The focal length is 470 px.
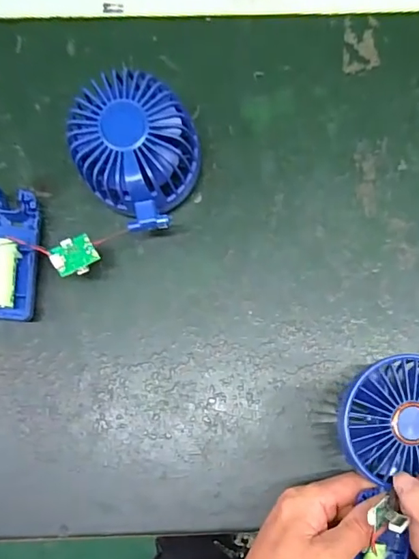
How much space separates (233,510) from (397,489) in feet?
0.455

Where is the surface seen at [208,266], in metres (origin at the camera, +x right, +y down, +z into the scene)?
(0.002, -0.003, 0.387)

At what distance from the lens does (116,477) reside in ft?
1.156

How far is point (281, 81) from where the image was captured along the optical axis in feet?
1.383

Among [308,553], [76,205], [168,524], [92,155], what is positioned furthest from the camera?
[76,205]

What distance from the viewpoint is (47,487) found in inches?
14.00

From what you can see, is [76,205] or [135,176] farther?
[76,205]

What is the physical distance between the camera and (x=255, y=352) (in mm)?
363

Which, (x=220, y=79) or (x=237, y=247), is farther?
(x=220, y=79)

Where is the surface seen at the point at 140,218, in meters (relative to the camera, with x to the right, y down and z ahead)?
(-0.045, -0.035, 0.380)

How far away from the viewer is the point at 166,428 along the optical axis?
35.5cm

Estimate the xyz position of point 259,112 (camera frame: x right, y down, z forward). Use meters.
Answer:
(0.044, -0.116, 0.416)

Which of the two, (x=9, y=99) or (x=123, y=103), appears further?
(x=9, y=99)

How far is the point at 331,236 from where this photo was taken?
380 mm

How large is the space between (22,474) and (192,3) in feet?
1.262

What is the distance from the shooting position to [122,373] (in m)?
0.374

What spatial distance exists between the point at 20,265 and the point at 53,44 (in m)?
0.170

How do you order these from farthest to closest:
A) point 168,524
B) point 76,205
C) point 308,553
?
point 76,205 → point 168,524 → point 308,553

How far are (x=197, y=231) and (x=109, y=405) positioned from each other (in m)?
0.151

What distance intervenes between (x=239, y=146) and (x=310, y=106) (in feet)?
0.205

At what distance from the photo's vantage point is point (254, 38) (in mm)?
435

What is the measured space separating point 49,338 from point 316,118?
0.266 meters

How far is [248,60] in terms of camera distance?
0.431m
